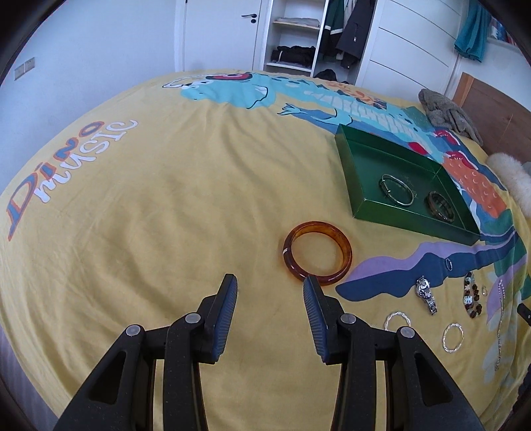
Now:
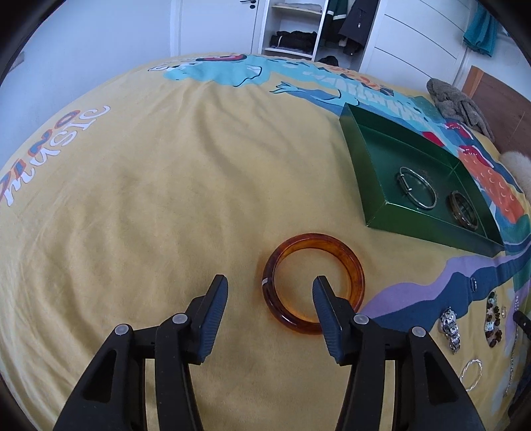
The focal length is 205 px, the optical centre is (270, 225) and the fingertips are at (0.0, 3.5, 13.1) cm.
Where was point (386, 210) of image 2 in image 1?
[365, 205]
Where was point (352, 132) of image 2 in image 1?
[343, 149]
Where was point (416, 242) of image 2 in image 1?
[393, 229]
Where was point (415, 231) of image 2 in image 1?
[392, 222]
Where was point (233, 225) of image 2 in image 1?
[261, 216]
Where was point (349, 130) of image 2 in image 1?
[342, 147]
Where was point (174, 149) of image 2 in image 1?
[210, 161]
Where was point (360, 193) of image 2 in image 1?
[349, 195]
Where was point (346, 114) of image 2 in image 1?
[340, 132]
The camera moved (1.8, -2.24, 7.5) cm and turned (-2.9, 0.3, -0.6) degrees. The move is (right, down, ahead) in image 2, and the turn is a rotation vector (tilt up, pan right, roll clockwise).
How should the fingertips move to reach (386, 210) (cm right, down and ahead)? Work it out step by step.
Same point in image 1: (365, 205)
Lens distortion: too large to triangulate
Depth by eye ≈ 15.0 cm
Right of the camera ≈ 9.6 cm
Down from the camera ≈ -1.3 cm
Offset = (right, down, depth) - fingertips = (9.6, -1.3, 15.0) - (0.0, 3.5, 13.1) = (9.6, -4.8, 1.9) cm
Between the fingers? no
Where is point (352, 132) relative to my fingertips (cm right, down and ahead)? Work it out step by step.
Same point in image 1: (343, 149)
Lens distortion: too large to triangulate
Depth by eye ≈ 23.0 cm
Right of the camera ≈ 10.6 cm
Down from the camera ≈ -12.1 cm
Offset = (right, down, depth) - fingertips = (10.6, -12.1, 23.0) - (0.0, 3.5, 13.1) = (10.6, -15.6, 9.9) cm
Between the fingers? no
